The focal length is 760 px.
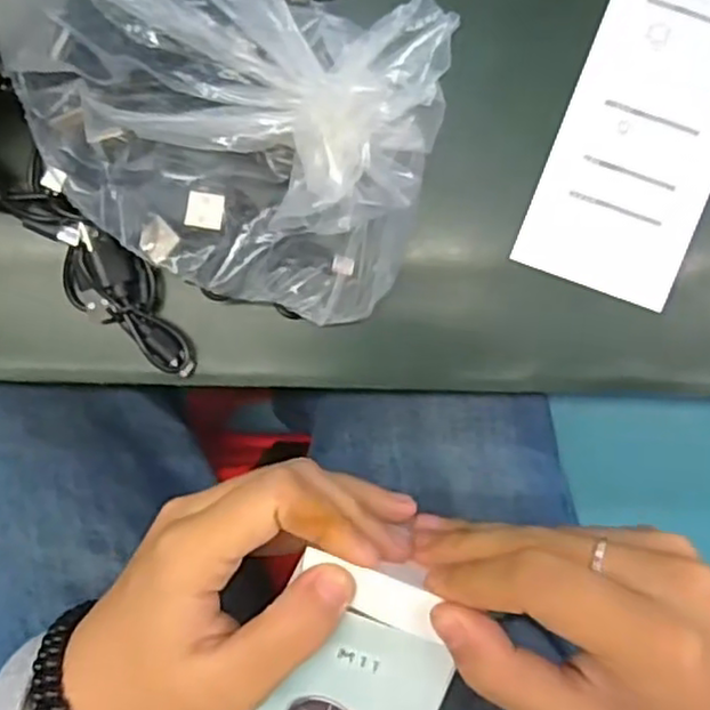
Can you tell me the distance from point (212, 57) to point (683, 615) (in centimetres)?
19.4

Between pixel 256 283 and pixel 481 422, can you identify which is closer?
pixel 256 283

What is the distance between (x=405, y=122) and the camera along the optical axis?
0.215 metres

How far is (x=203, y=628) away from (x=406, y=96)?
169 millimetres

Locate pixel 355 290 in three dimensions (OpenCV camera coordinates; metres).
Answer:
(-0.001, -0.022, 0.265)

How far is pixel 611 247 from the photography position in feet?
0.900

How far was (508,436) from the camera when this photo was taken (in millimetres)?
429

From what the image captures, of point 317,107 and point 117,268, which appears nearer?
point 317,107

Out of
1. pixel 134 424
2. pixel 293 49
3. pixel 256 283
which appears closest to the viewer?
pixel 293 49

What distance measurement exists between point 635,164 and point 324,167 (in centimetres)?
12.2

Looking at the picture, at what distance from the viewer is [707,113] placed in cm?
27.1

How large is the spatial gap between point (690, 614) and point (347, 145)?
155 millimetres

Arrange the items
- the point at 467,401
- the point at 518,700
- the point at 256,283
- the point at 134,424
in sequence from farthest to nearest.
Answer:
1. the point at 134,424
2. the point at 467,401
3. the point at 256,283
4. the point at 518,700

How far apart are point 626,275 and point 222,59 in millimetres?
156

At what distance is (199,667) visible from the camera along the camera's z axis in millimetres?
226

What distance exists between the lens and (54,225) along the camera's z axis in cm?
25.7

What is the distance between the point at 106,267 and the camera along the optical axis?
25.4cm

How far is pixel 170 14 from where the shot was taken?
19.8cm

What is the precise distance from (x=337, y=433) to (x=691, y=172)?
24.7cm

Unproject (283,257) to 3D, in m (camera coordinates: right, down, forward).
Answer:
(-0.024, -0.032, 0.252)

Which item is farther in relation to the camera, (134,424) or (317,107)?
(134,424)

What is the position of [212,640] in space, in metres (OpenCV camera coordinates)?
(-0.045, 0.090, 0.236)

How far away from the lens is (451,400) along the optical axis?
420 mm
